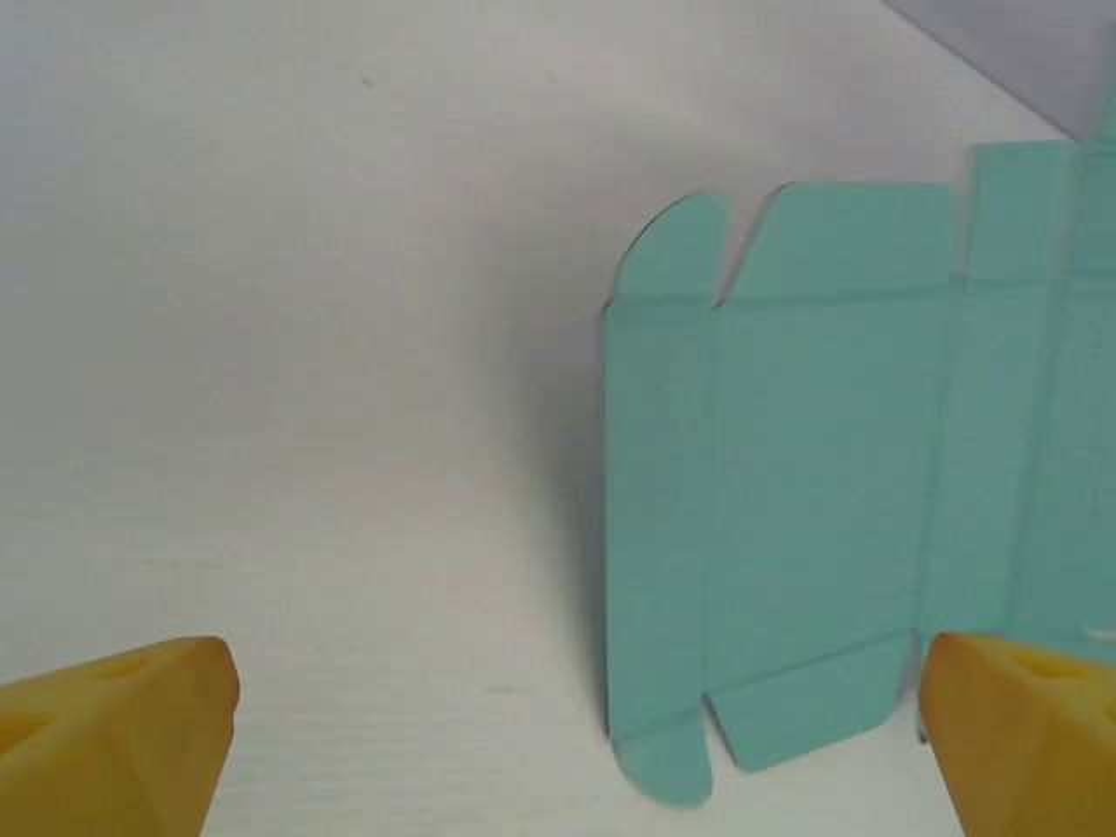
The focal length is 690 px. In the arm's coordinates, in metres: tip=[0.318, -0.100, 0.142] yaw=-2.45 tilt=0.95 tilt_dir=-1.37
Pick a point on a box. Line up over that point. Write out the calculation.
Box: at (783, 489)
Where the gripper would land: (326, 664)
Offset right in the picture ~ 0.126 m
Offset up in the picture ~ 0.054 m
Picture right, in the arm's axes = (cos(yaw), sin(yaw)) = (cos(-2.45), sin(-2.45)) = (-0.770, -0.638)
Picture up, in the arm's axes = (-sin(yaw), cos(yaw)) = (0.638, -0.770)
Move = offset right * picture right + offset up * picture up = 0.126 * (-0.770, -0.638) + 0.054 * (0.638, -0.770) = (-0.063, -0.122) m
Goal = tip + move = (0.318, -0.100) + (-0.063, -0.122) = (0.255, -0.222) m
Length of the move = sqrt((-0.063)**2 + (-0.122)**2) = 0.137 m
Lined up before the move (within 0.02 m)? 0.137 >= 0.02, so no
